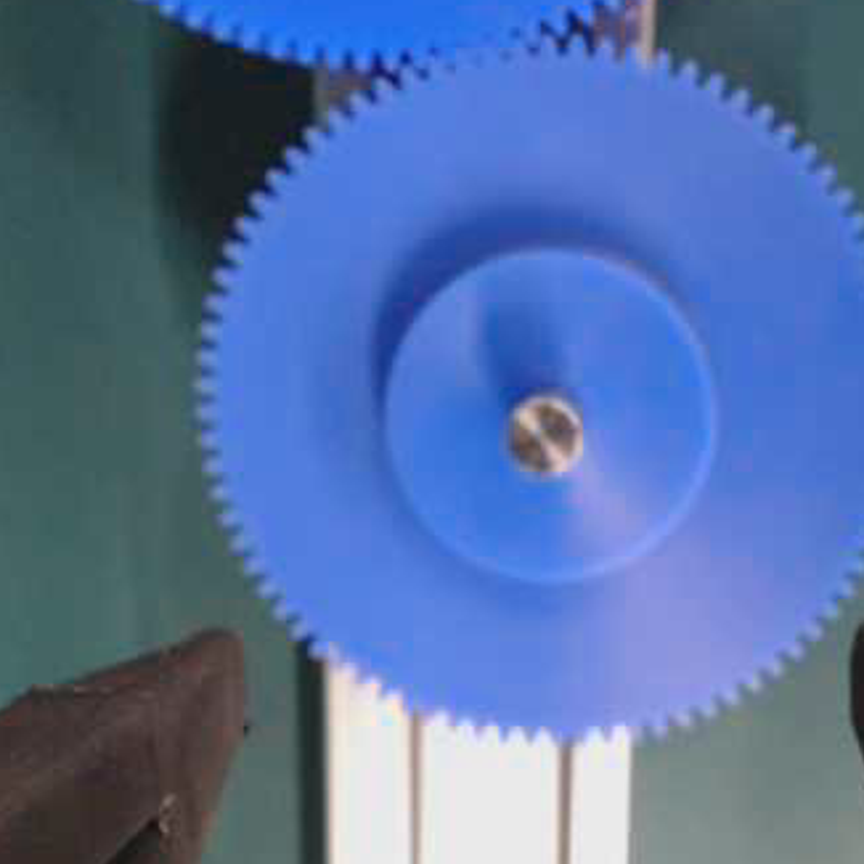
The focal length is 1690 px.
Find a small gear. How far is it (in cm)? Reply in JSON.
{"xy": [557, 335], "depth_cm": 27.3}
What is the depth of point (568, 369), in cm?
27.4
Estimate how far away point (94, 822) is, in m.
0.124
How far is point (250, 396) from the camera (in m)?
0.284
